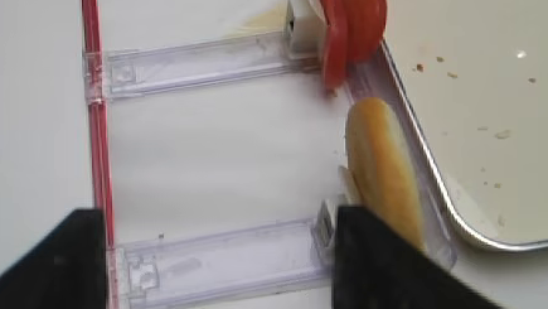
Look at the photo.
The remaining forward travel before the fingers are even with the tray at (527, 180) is 211 mm.
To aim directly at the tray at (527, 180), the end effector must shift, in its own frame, down.
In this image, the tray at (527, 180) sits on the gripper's right.
